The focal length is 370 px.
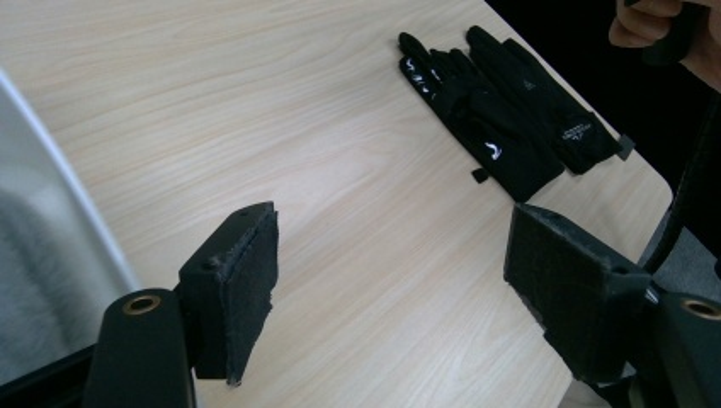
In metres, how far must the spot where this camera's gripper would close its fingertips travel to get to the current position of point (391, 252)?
0.17

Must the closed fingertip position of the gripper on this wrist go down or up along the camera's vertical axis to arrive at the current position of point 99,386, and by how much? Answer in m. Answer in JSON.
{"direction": "down", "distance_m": 0.017}

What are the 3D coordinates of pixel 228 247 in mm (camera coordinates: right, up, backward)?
(-27, -9, -76)

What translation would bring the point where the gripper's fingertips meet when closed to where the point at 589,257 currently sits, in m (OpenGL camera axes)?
(0.035, -0.003, 0.042)

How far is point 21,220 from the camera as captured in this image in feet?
0.69

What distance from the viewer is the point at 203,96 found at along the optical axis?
292mm

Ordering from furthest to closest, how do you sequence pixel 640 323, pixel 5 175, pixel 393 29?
1. pixel 393 29
2. pixel 5 175
3. pixel 640 323

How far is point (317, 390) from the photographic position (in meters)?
0.23

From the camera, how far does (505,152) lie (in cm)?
35.8

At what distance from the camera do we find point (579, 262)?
0.07m

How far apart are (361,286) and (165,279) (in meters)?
0.13

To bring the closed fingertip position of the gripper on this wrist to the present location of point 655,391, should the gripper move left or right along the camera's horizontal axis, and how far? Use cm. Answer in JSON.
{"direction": "right", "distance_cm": 4.0}

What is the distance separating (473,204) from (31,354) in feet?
1.04

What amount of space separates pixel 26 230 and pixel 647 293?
0.28 meters

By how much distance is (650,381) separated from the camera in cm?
6.3

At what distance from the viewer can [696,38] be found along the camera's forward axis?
0.784ft

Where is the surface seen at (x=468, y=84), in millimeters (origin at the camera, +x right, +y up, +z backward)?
(114, 128, -391)

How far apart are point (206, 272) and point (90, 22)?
0.33 metres

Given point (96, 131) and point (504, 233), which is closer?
point (96, 131)

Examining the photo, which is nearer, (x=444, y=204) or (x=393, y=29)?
(x=444, y=204)

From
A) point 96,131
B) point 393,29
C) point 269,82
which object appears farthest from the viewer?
point 393,29

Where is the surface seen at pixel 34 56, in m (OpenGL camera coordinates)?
(-0.232, 0.105, -0.261)

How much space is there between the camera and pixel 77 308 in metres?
0.20

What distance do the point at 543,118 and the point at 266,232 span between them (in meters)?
0.40

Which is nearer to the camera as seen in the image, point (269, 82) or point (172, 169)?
point (172, 169)

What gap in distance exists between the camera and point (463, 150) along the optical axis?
14.22 inches

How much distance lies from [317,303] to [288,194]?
3.29 inches
